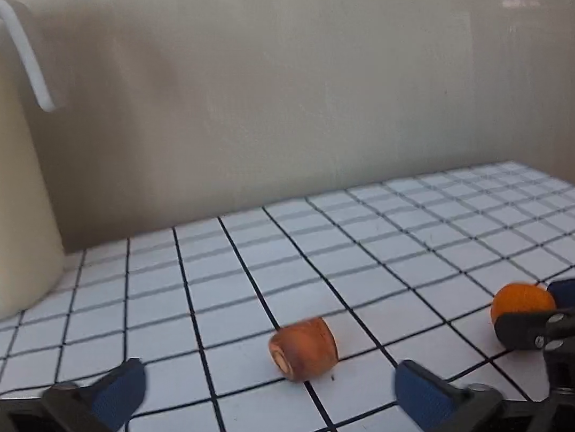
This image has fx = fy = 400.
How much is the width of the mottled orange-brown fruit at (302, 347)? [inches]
about 1.3 in
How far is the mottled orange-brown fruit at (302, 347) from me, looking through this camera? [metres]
about 0.186 m
